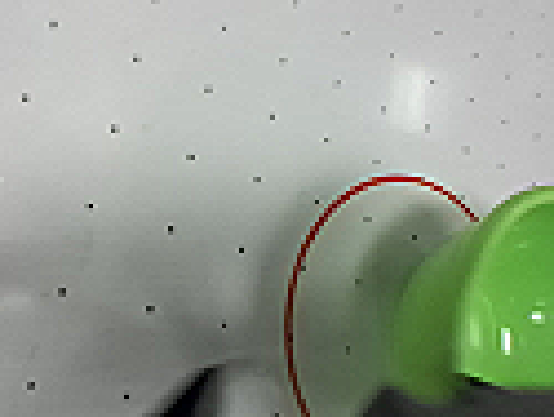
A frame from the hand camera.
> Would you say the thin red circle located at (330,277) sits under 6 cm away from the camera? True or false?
false
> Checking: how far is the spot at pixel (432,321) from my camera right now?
13.3 cm
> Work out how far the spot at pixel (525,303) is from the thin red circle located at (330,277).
9.5 cm
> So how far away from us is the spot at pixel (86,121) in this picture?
12.3 cm
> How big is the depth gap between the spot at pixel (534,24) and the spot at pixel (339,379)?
8.4 cm
